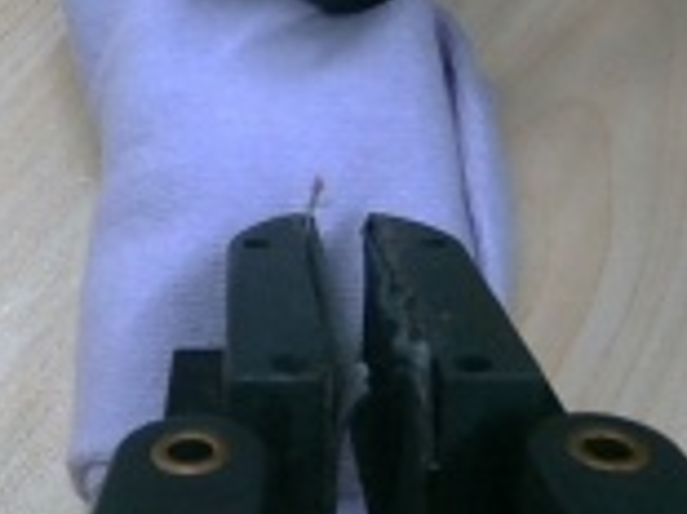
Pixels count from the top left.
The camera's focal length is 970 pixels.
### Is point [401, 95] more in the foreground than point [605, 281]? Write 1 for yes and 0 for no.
1

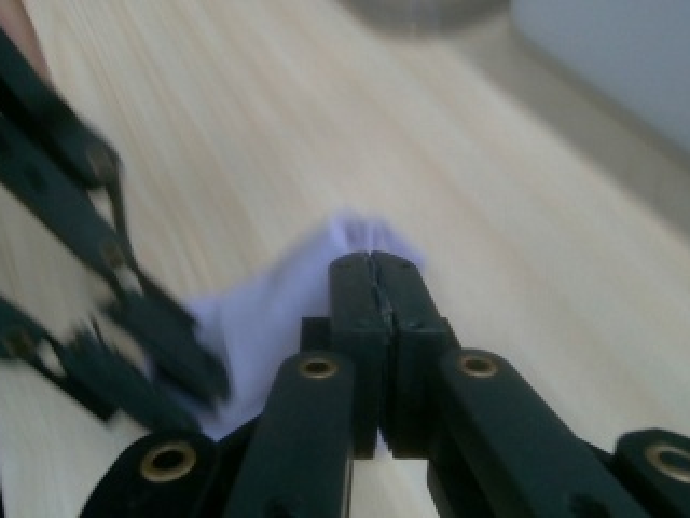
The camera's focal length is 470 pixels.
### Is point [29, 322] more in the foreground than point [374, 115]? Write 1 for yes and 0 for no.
1

